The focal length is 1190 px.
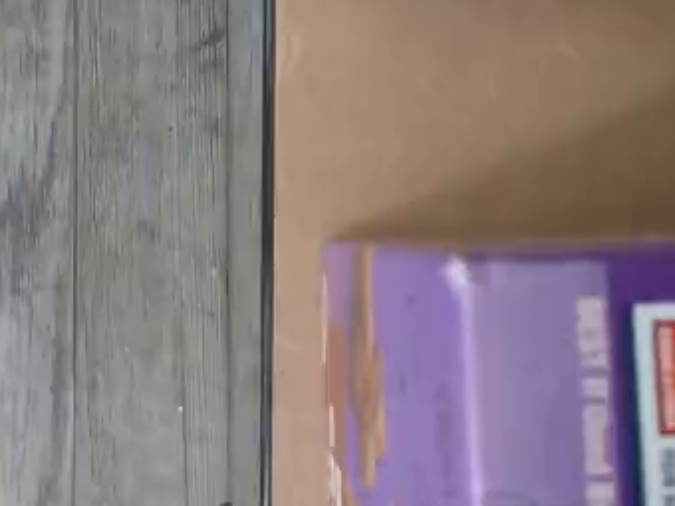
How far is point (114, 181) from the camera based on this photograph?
0.370 meters

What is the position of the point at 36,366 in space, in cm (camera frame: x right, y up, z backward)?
(-9.3, -3.5, -37.0)

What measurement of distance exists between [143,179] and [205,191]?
0.019 m

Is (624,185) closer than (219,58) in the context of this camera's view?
Yes

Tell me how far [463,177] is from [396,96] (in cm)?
2.7

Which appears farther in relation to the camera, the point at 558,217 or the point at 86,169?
the point at 86,169

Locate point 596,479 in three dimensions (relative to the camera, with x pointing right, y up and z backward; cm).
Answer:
(2.2, -2.0, -10.5)

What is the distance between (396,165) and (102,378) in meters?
0.126

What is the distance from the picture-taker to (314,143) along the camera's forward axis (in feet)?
0.997

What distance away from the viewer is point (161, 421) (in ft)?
1.223

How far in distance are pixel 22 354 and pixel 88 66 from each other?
91 mm

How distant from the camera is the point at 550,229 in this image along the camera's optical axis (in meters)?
0.306

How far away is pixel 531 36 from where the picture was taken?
0.995ft

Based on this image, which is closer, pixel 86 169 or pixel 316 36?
pixel 316 36

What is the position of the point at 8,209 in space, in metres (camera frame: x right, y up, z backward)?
(-0.101, 0.014, -0.369)

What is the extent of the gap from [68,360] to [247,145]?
0.086 m

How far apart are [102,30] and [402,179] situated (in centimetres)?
12.1

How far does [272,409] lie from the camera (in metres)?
0.310

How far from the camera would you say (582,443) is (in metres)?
0.106

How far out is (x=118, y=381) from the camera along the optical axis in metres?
0.372

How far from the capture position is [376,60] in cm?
30.3
